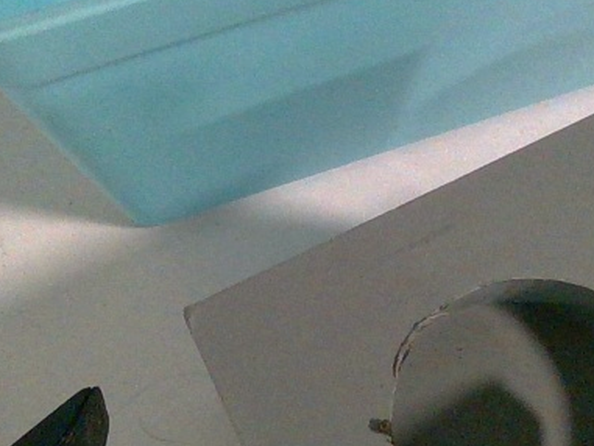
A straight line from the point at 431,109 to the box wall located at 306,84 would be 55 millimeters long.
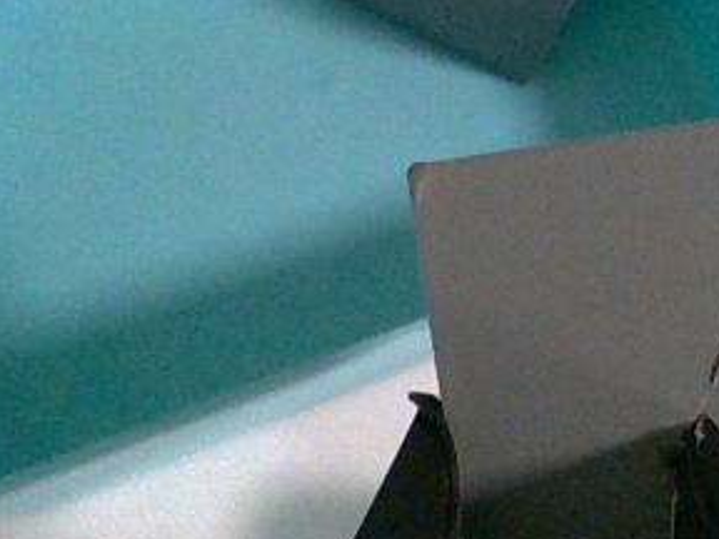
A straight line from the point at 438,260 to the point at 215,298 would be 251 millimeters long.
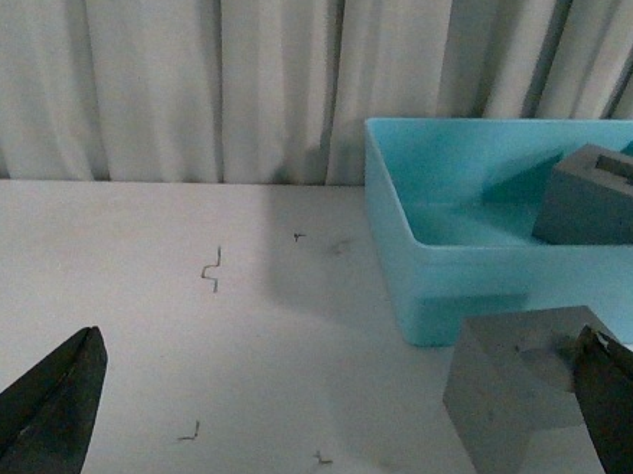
A straight line from the point at 273,260 to the point at 580,385 would be 459 millimeters long.
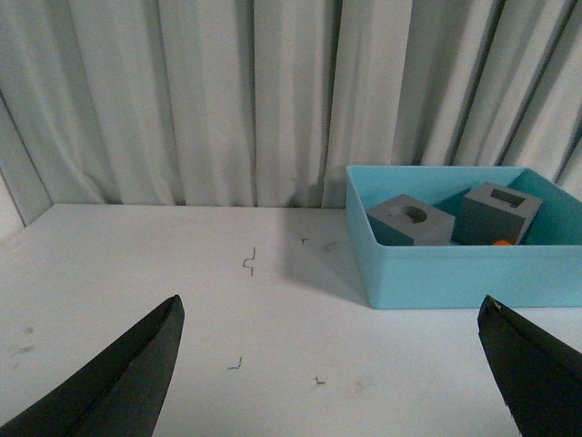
A straight line from the point at 172,32 to the point at 173,267 would be 330 millimeters long.
